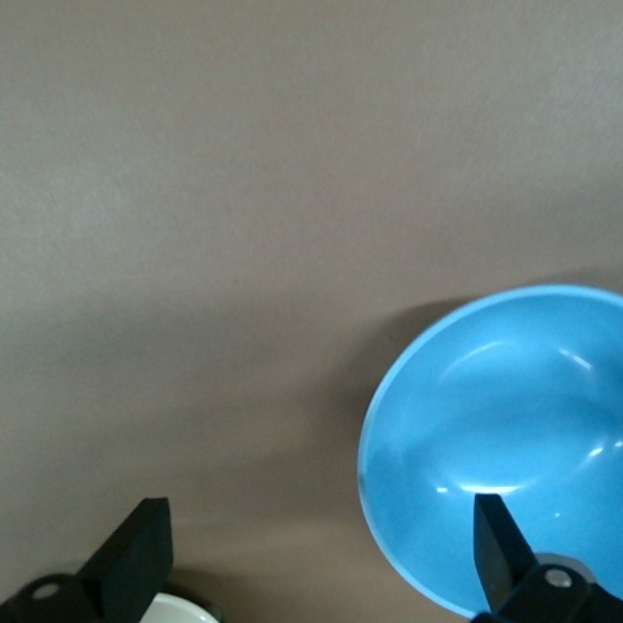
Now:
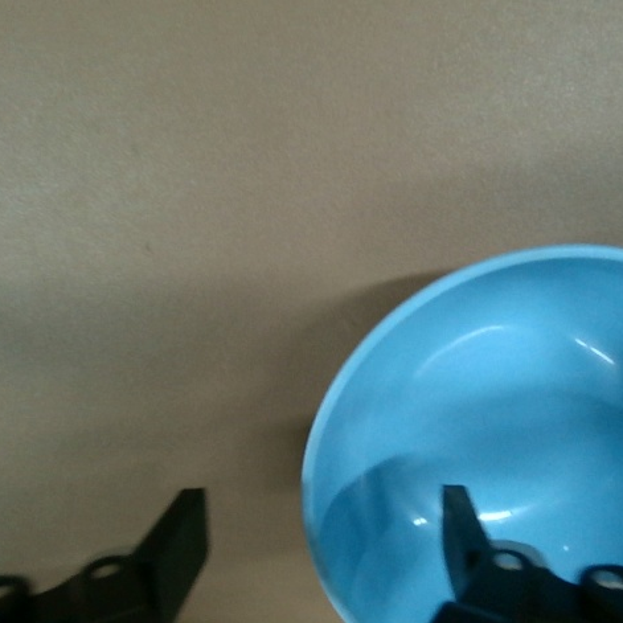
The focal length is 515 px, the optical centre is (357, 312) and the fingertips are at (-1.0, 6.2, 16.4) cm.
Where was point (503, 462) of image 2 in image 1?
[506, 447]
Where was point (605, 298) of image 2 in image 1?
[585, 322]
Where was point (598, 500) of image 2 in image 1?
[580, 477]
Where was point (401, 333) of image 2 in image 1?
[428, 346]
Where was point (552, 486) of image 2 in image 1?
[545, 466]
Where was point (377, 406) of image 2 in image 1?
[411, 403]
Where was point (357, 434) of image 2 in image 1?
[396, 425]
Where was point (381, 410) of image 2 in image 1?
[414, 406]
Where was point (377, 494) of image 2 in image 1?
[410, 467]
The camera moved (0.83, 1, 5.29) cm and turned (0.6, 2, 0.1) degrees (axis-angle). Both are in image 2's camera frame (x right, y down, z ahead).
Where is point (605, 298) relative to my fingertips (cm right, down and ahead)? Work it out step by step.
Match in image 1: (585, 322)
Lens distortion: small
Corrected for the turn = (585, 322) rotated by (-0.6, -2, -0.1) degrees = (564, 327)
Disparity in x = 564 − 605 = -41 px
Pixels from centre = 564 − 357 = 207 px
Depth = (focal length × move right − pixels from centre × move ahead) ÷ disparity = (515 × 0.83 − 207 × 5.29) ÷ (-41) = (427.45 − 1095.03) ÷ (-41) = -667.58 ÷ (-41) = 16.3 cm
Right of the camera = (x − centre x) × depth ÷ focal length = (605 − 357) × 16.3 ÷ 515 = 7.8 cm
Down from the camera = (y − centre y) × depth ÷ focal length = (298 − 312) × 16.3 ÷ 515 = -0.4 cm
Offset = (right, down, depth) − fingertips = (7.8, -0.4, 16.3) − (-1.0, 6.2, 16.4) = (8.8, -6.6, -0.1) cm
Would closing now pinch that exact spot? no
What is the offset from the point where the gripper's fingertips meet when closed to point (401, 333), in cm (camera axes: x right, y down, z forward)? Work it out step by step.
Match in image 1: (428, 346)
Lens distortion: small
Corrected for the turn = (428, 346) rotated by (-0.6, -2, -0.1) degrees = (410, 351)
Disparity in y = 351 − 333 = 18 px
Pixels from centre = 351 − 312 = 39 px
Depth = (focal length × move down − pixels from centre × move ahead) ÷ disparity = (515 × 1 − 39 × 5.29) ÷ 18 = (515 − 206.31) ÷ 18 = 308.69 ÷ 18 = 17.1 cm
Right of the camera = (x − centre x) × depth ÷ focal length = (401 − 357) × 17.1 ÷ 515 = 1.5 cm
Down from the camera = (y − centre y) × depth ÷ focal length = (333 − 312) × 17.1 ÷ 515 = 0.7 cm
Offset = (right, down, depth) − fingertips = (1.5, 0.7, 17.1) − (-1.0, 6.2, 16.4) = (2.5, -5.5, 0.7) cm
Would closing now pinch that exact spot? no
